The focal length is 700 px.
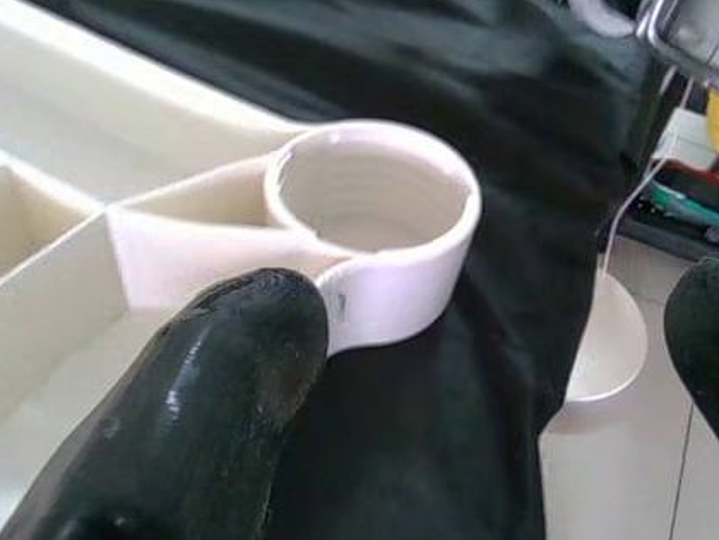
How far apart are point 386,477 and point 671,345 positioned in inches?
3.35

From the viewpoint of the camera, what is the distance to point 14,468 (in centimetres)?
14.4

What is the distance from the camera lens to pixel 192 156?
0.209 metres

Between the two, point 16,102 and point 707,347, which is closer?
point 707,347

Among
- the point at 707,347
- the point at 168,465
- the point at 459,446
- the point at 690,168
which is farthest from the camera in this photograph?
the point at 690,168

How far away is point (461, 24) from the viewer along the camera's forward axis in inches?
11.86

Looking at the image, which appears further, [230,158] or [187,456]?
[230,158]

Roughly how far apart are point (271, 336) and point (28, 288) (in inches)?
3.47

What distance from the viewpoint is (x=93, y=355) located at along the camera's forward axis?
6.38 inches

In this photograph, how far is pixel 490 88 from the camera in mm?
270

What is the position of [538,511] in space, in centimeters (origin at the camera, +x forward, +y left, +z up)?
(16.6, -4.4, -5.9)

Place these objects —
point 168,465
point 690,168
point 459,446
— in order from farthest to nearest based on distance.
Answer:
point 690,168 → point 459,446 → point 168,465

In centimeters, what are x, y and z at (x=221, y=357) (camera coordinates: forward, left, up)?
(7.4, 1.4, -0.9)

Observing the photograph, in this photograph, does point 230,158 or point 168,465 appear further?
point 230,158

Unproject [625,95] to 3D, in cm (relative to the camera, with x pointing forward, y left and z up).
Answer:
(28.2, -11.2, 7.4)

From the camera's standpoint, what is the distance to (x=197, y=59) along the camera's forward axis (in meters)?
0.255

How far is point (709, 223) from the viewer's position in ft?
3.112

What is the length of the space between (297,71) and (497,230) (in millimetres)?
100

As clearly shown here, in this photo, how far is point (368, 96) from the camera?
0.843 ft

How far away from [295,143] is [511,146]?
0.303ft

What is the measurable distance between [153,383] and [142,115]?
0.159 m

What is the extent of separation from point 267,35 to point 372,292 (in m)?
0.149

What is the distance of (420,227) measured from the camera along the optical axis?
201 millimetres
